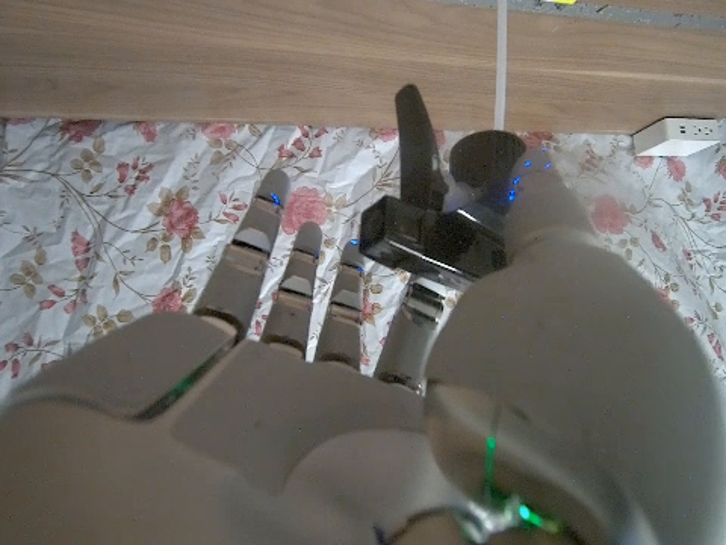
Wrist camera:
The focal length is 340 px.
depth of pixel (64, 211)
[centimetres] 54.1cm.
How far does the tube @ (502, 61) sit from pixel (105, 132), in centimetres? 60.2cm.
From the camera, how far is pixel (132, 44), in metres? 0.409m.
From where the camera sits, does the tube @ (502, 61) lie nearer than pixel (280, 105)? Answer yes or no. Yes.
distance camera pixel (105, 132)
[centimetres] 55.6cm.
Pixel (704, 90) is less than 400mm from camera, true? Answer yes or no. No.
